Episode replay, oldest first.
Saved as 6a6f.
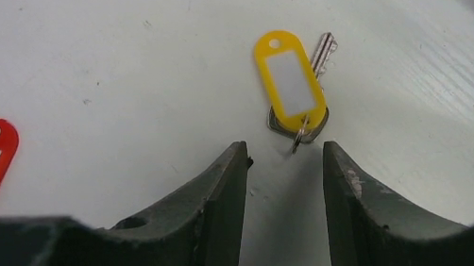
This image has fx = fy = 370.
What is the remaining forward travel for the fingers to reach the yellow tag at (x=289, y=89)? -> 26 mm.
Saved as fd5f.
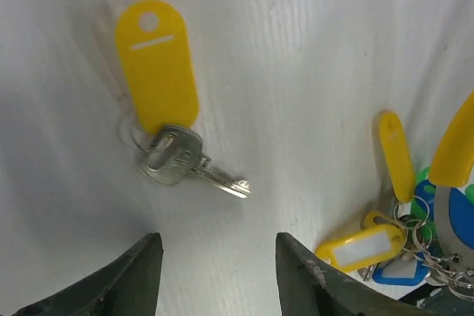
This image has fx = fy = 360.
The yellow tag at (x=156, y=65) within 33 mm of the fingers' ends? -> No.
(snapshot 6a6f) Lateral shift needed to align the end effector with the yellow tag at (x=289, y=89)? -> Right 2 mm.
